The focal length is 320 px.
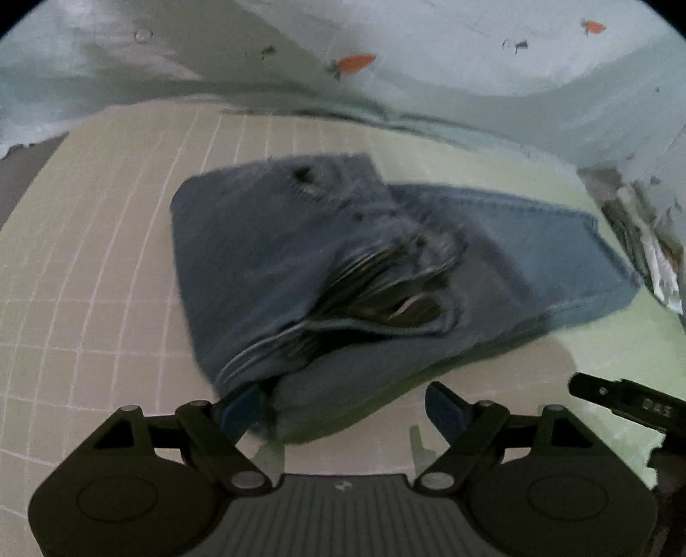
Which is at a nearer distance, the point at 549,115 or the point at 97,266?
the point at 97,266

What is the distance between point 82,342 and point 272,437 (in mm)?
174

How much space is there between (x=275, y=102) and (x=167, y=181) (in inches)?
10.33

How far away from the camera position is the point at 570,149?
587mm

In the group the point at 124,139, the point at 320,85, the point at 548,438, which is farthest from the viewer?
the point at 320,85

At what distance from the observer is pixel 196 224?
22.6 centimetres

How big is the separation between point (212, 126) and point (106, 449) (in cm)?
45.4

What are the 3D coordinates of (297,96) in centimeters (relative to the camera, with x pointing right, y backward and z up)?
(-8.0, -44.0, 35.8)

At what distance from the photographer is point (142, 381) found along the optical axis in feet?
0.621

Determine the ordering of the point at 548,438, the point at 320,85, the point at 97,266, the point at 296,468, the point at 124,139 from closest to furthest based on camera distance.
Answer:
1. the point at 548,438
2. the point at 296,468
3. the point at 97,266
4. the point at 124,139
5. the point at 320,85

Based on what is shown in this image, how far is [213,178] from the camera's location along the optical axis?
24.9 centimetres

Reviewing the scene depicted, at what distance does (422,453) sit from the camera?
0.203 m

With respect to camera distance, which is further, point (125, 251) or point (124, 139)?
point (124, 139)

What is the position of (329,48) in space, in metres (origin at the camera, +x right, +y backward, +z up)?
(-0.023, -0.350, 0.385)

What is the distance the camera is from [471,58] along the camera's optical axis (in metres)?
0.371

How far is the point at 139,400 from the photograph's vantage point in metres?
0.181

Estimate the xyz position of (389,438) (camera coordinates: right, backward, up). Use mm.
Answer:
(30, -205, -88)

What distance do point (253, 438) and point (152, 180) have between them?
11.97 inches

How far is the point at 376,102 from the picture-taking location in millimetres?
456

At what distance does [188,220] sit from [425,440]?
9.90 inches

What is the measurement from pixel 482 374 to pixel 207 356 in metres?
0.214

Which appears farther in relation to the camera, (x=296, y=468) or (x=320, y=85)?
(x=320, y=85)

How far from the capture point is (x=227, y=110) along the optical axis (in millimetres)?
405
